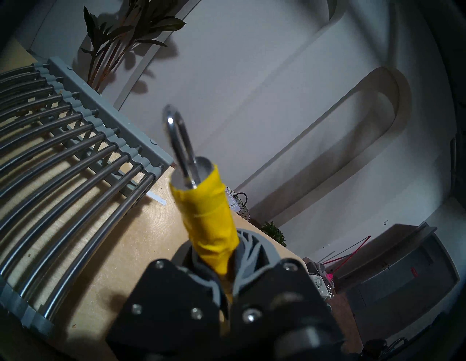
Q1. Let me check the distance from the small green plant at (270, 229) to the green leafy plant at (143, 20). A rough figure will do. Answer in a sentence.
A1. It comes to 2.06 meters.

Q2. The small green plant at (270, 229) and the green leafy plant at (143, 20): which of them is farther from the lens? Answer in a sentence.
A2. The small green plant is further.

